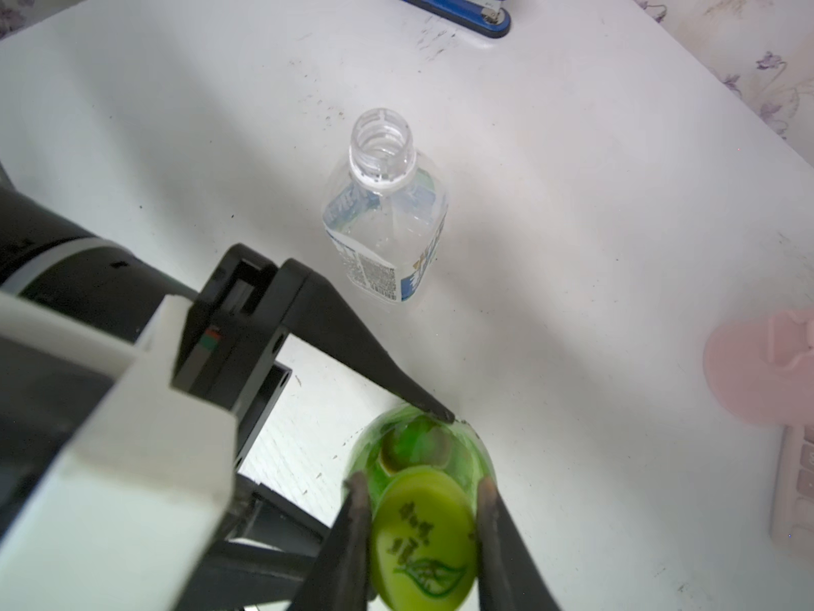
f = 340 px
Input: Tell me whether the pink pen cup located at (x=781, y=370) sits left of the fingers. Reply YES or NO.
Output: NO.
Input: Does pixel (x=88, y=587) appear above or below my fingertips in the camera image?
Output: Below.
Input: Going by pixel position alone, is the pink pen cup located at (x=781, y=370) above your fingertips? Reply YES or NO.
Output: YES.
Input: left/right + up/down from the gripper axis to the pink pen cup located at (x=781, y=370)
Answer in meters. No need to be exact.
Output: 0.29m right, then 0.08m down.
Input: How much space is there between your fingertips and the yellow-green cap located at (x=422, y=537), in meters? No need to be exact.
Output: 0.01m.
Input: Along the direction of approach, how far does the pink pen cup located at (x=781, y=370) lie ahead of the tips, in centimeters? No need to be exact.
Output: 16cm.
